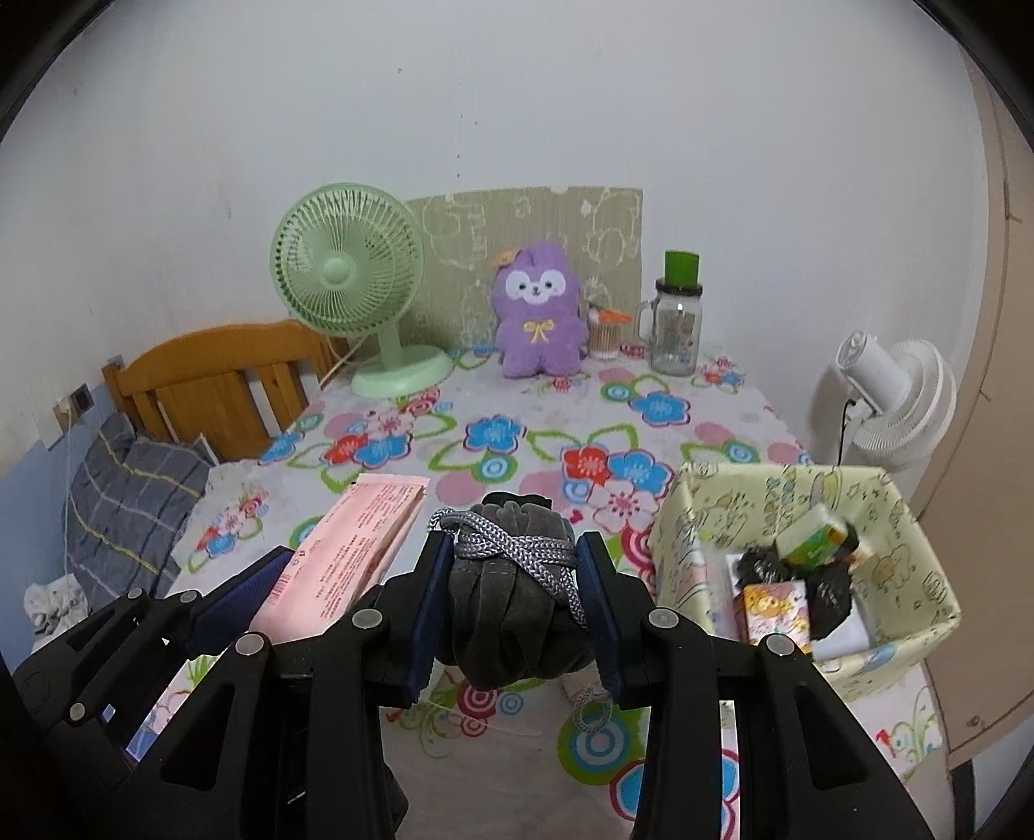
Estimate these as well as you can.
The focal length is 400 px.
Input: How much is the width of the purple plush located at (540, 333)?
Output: 4.9 in
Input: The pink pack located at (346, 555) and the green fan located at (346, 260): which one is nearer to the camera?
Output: The pink pack
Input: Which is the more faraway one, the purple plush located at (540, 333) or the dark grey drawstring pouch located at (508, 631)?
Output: The purple plush
